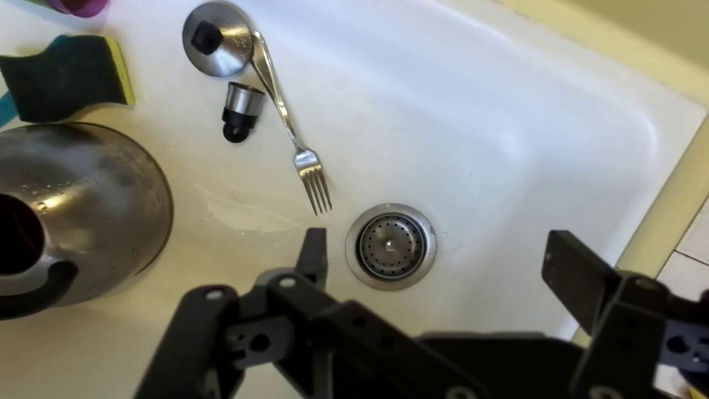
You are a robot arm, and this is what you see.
Question: How far is the fork near (279, 110) beyond the point at (588, 284) as seen from the camera, in centimetres? Number only.
Answer: 32.3

Question: Tell me the distance from the viewpoint to the metal-and-black cap near (241, 110). I need it in centimetres. Number only.
Answer: 42.9

Question: Find the distance between the grey-ringed sink drain near (391, 285) and the camera. I need it in centimetres. Number only.
Answer: 50.9

Question: Compute the depth of the sponge near (66, 77) in camera coordinates. I need it in centimetres. Number only.
Answer: 42.1

Question: At what distance from the camera does the point at (308, 108) appear, in centimetres? Number only.
Answer: 45.6

